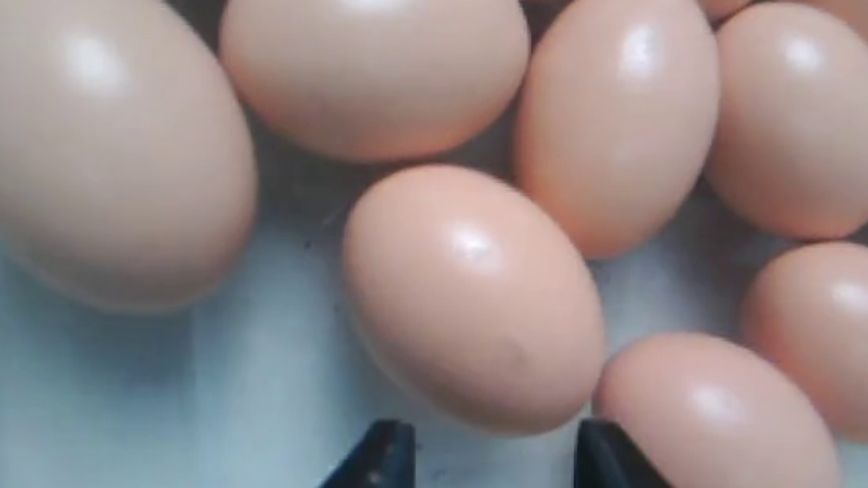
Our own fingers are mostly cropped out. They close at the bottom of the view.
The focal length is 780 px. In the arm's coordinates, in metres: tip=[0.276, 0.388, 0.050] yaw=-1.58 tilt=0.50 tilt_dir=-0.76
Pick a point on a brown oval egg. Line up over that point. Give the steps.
Brown oval egg: pixel (377, 40)
Going straight down, the gripper lands at: (453, 442)
Error right in the image ≈ -0.017 m
Error up in the image ≈ 0.070 m
Image right, in the arm's axes = (cos(yaw), sin(yaw)) = (cos(-1.58), sin(-1.58)) = (-0.009, -1.000)
Image up, in the arm's axes = (-sin(yaw), cos(yaw)) = (1.000, -0.009)
Move = error right × image right + error up × image up = -0.017 × (-0.009, -1.000) + 0.070 × (1.000, -0.009) = (0.070, 0.016) m
Goal = tip + move = (0.276, 0.388) + (0.070, 0.016) = (0.346, 0.404) m
Distance to move = √(0.070² + 0.016²) = 0.072 m
Lined up already (within 0.02 m)? 0.072 ≥ 0.02, so no
